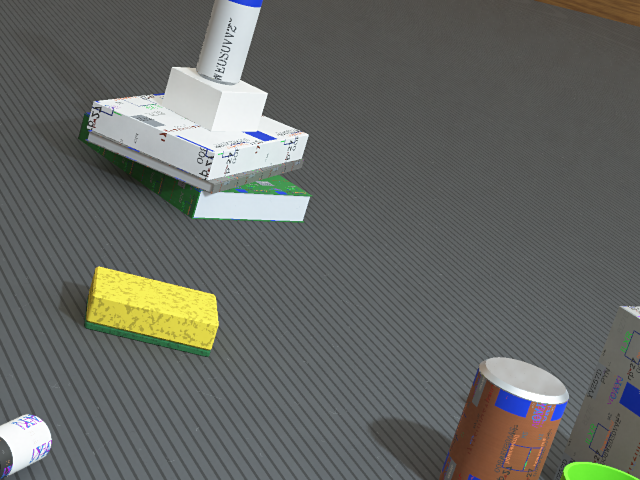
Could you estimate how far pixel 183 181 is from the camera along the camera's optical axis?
1.703 m

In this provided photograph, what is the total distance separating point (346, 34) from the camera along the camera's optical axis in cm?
320.0

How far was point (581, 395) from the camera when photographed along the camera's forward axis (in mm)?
1535

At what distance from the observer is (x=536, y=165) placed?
99.28 inches

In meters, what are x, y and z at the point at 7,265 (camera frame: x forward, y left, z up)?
(1.407, 0.286, -0.023)

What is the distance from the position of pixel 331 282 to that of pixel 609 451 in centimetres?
46.5

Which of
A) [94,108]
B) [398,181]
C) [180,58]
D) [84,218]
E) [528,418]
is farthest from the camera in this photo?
[180,58]

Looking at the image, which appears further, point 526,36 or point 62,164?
point 526,36

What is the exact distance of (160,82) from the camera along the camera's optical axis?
2282mm

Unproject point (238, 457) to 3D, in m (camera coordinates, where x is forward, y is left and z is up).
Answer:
(1.174, 0.062, -0.166)

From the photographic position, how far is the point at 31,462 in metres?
1.048

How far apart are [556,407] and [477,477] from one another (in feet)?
0.271

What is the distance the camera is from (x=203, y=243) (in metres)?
1.633

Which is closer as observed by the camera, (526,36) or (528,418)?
(528,418)

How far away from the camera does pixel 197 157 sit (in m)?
1.691

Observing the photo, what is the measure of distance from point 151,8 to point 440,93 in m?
0.559

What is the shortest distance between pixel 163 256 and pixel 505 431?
50.0cm
